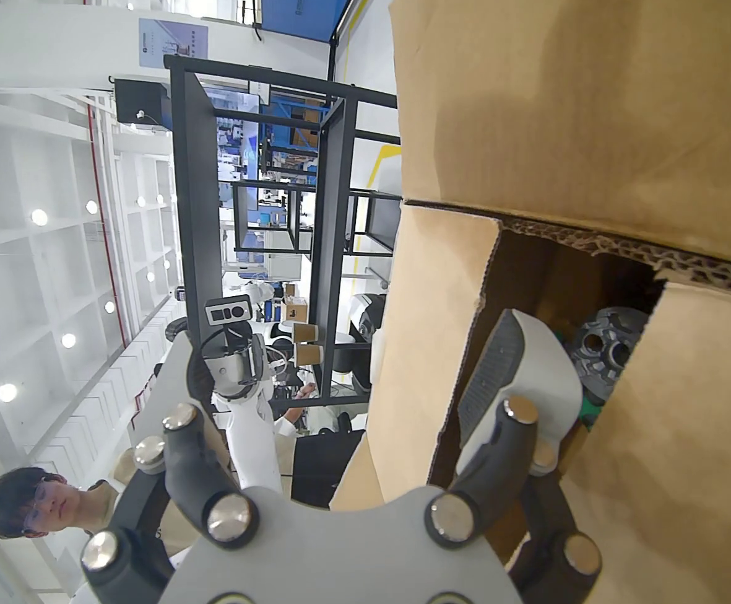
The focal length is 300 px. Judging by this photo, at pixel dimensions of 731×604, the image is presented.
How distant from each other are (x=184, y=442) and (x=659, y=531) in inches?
4.78

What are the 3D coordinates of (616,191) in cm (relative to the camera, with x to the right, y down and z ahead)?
(7.3, -3.2, 8.4)

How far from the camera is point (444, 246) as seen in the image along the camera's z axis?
17.2cm

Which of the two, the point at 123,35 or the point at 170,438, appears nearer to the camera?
the point at 170,438

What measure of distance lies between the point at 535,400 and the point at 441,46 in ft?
0.525

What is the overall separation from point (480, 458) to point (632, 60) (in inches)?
4.17

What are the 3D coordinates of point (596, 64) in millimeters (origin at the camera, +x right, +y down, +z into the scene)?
(64, -66, 78)

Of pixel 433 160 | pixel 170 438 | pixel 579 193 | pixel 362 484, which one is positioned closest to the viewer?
pixel 170 438

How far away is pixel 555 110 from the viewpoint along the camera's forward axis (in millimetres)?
95

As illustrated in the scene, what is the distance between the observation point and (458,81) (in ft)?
0.442

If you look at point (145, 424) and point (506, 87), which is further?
point (506, 87)

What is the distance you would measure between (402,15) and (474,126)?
0.306 feet

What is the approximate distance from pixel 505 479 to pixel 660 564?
0.186 ft

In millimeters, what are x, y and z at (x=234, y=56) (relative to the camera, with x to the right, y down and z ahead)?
(-1249, -2308, 2653)

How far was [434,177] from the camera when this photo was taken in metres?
0.181

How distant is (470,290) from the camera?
148mm

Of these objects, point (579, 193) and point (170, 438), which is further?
point (579, 193)

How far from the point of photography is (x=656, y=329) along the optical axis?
0.075m

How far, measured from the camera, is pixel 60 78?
237.5 cm

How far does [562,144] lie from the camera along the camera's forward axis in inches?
3.80

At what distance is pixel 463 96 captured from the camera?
0.134 metres

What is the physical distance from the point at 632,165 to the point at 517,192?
0.046m

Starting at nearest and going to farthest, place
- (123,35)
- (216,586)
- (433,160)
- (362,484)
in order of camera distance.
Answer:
(216,586), (433,160), (362,484), (123,35)
